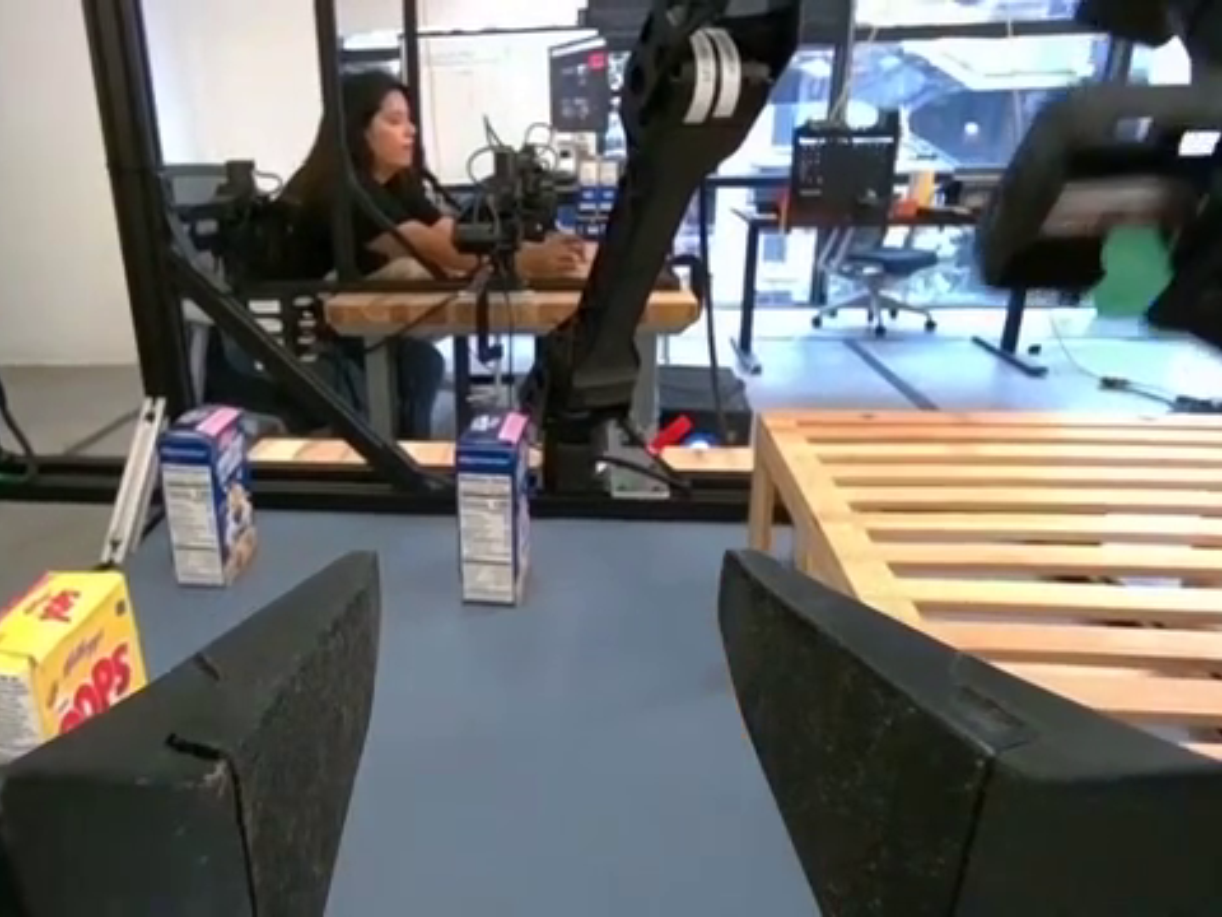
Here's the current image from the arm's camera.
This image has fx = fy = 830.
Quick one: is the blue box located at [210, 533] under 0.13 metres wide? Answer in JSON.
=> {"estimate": true}
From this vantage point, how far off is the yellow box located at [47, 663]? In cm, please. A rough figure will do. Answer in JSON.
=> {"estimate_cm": 33}
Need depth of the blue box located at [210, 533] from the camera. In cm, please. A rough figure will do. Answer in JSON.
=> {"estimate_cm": 59}
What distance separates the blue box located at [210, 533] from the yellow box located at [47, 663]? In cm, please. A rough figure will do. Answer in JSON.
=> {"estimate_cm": 26}
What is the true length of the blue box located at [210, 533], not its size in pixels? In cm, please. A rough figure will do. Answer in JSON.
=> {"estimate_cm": 13}
